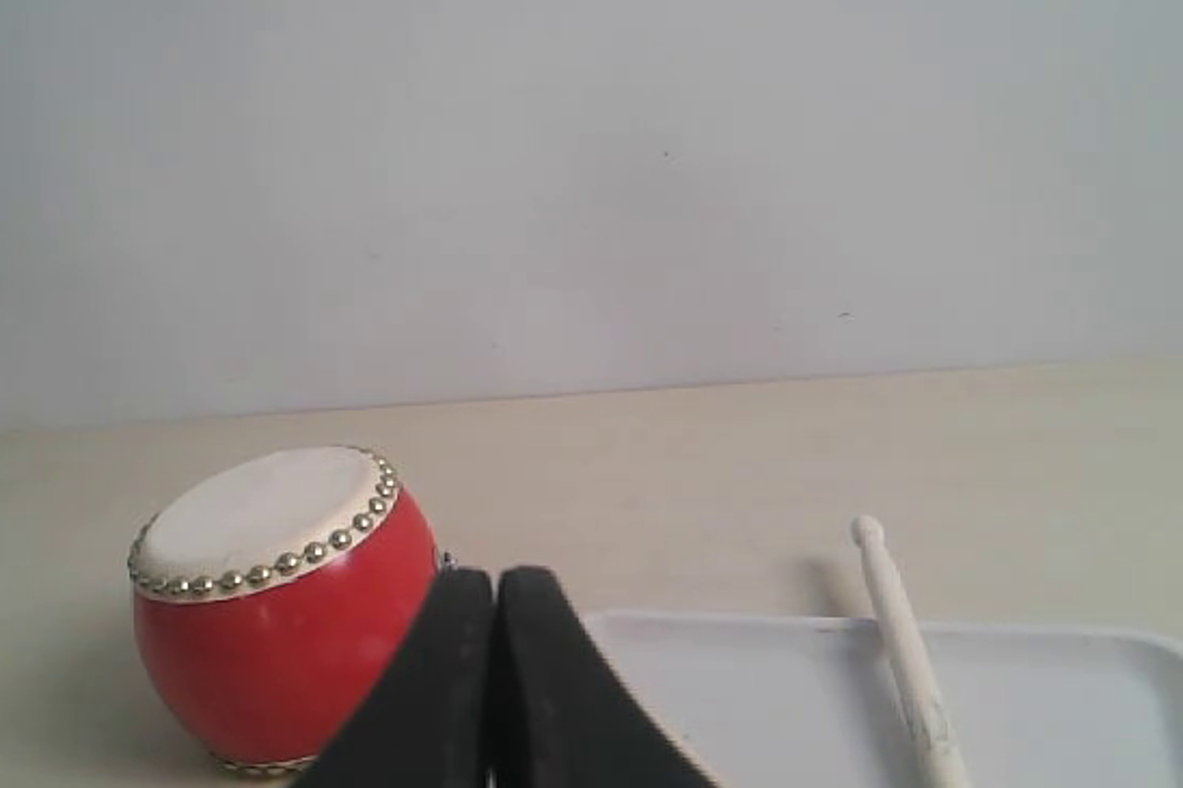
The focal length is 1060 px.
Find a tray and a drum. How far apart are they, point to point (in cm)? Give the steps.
Tray: pixel (1073, 741), depth ≈ 37.0 cm
Drum: pixel (277, 607), depth ≈ 39.3 cm
Difference in the image plane ≈ 28.2 cm
Depth difference = 39.3 - 37.0 = 2.3 cm
Straight-line distance = sqrt(difference in the image plane^2 + depth difference^2) = sqrt(28.2^2 + 2.3^2) = 28.3 cm
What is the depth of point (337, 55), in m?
0.696
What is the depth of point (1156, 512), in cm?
47.2
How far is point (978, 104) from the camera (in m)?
0.579
